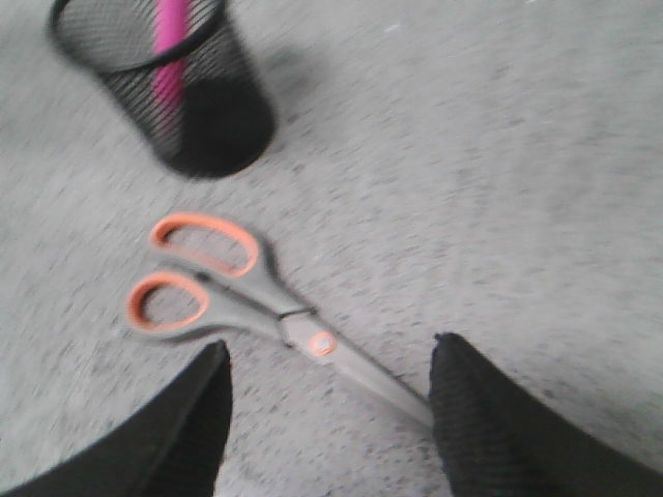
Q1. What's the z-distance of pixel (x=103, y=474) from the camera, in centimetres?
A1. 6.6 cm

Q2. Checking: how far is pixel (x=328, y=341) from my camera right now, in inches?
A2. 9.4 in

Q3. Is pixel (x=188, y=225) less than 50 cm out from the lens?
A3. Yes

